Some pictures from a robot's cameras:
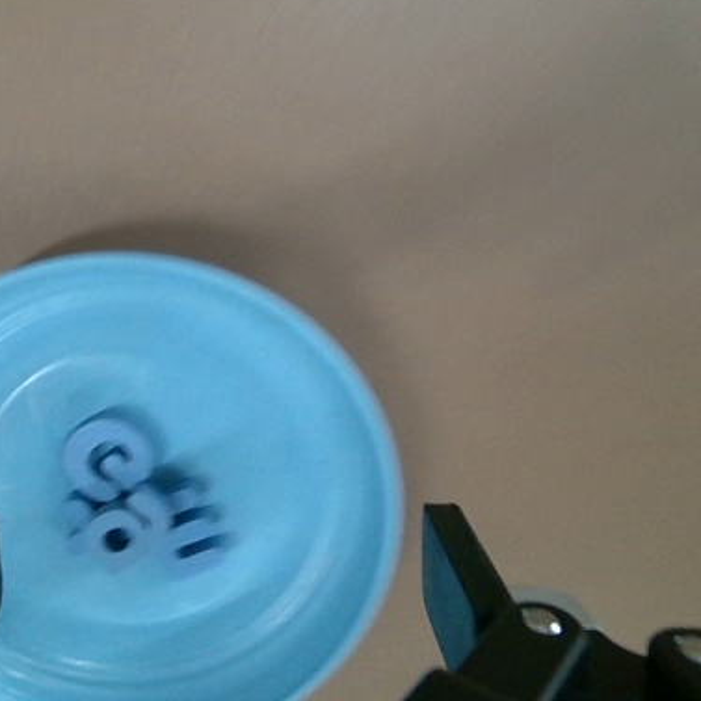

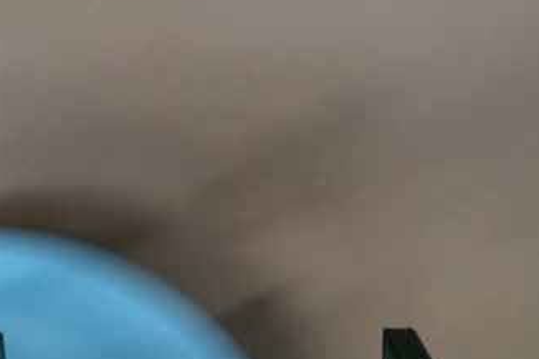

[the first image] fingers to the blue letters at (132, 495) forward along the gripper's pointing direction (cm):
9.3
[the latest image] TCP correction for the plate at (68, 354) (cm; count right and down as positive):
[-4.5, 2.9]
